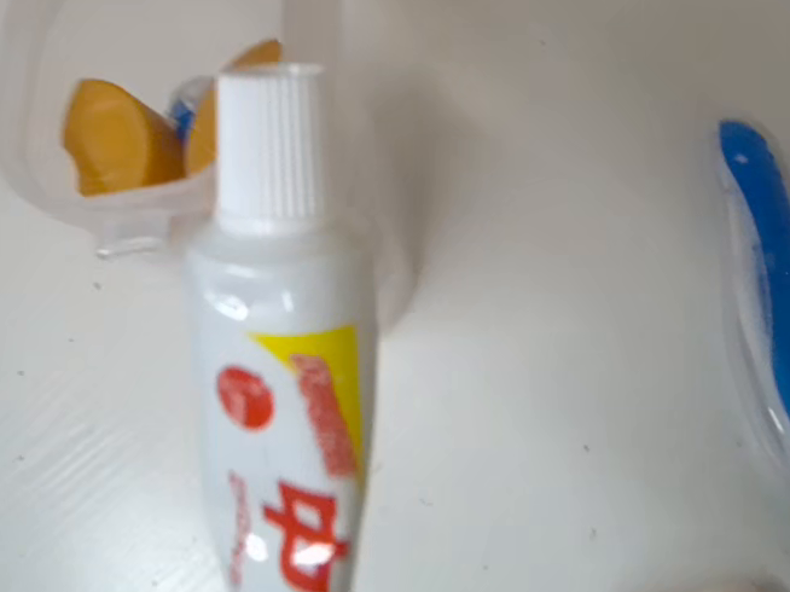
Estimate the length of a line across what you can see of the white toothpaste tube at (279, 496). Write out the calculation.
Real size ≈ 1.4 cm
Opposite edges: (208, 503), (365, 489)
Apparent size = sqrt((365 - 208)^2 + (503 - 489)^2) = 158 px
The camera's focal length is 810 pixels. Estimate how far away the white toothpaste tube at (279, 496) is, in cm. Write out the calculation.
Distance from the camera = focal length * real size / apparent size = 810 * 1.4 / 158 = 7.2 cm
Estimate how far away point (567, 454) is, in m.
0.24
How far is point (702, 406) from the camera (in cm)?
23.3
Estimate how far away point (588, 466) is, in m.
0.24
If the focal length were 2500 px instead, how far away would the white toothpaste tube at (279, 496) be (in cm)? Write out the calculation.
Distance from the camera = focal length * real size / apparent size = 2500 * 1.4 / 158 = 22.2 cm
